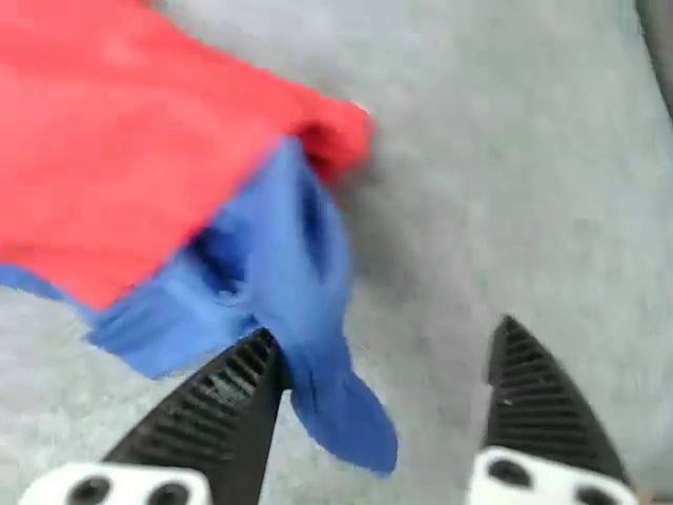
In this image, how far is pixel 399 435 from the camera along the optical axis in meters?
0.282

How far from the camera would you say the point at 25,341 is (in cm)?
26.6

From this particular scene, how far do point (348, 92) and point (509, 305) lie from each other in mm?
155

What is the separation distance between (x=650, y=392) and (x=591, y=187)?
0.131 metres

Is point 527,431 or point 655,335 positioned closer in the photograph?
point 527,431

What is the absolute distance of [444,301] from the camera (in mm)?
280

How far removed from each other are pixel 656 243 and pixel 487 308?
109 millimetres

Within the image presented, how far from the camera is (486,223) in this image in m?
0.279

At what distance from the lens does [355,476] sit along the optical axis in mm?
281

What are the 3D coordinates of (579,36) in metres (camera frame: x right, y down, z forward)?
(0.146, -0.122, 0.275)

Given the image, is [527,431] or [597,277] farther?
[597,277]

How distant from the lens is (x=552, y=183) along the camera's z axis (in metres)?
0.280

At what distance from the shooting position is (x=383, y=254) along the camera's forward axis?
0.276 meters

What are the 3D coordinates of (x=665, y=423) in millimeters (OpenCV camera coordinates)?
(209, 108, 293)

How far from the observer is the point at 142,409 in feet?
0.895

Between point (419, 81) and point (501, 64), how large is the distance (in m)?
0.048

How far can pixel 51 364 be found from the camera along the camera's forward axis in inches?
10.52

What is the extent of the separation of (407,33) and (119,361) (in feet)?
0.801

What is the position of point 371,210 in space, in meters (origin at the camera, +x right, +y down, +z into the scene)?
(0.027, -0.022, 0.274)

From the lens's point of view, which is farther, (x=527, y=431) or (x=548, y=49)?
(x=548, y=49)

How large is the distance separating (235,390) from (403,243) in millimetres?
190
